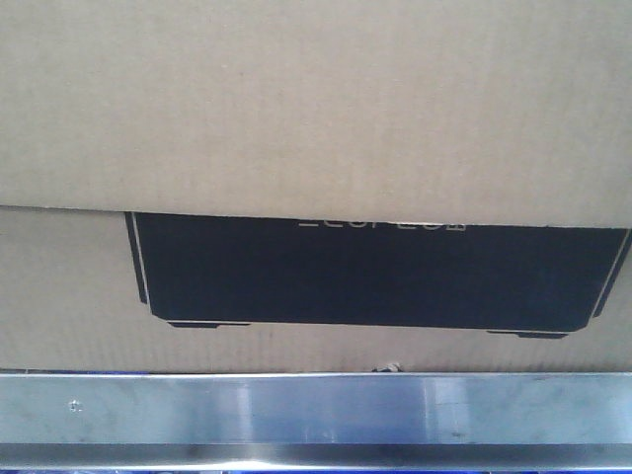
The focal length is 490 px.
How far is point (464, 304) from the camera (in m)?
0.269
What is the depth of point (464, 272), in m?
0.257
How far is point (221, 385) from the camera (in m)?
0.295
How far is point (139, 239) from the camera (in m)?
0.245
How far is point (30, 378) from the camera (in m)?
0.296
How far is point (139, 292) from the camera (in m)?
0.262
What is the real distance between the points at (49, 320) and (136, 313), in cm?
4.9
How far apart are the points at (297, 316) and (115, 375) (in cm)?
11.9
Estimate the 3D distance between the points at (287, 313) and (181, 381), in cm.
8.2
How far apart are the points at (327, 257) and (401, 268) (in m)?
0.039
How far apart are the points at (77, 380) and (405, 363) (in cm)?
19.9
